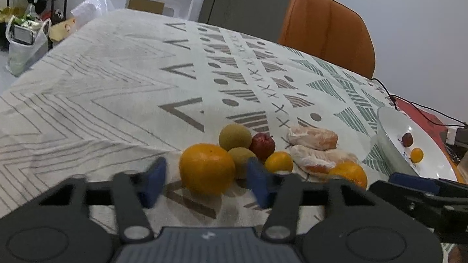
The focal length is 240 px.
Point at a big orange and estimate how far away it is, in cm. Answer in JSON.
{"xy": [207, 168], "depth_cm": 15.0}
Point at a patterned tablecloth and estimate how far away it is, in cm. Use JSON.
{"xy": [97, 82], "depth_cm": 22.4}
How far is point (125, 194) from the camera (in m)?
0.079
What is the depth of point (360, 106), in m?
0.376
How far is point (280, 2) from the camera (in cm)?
156.3
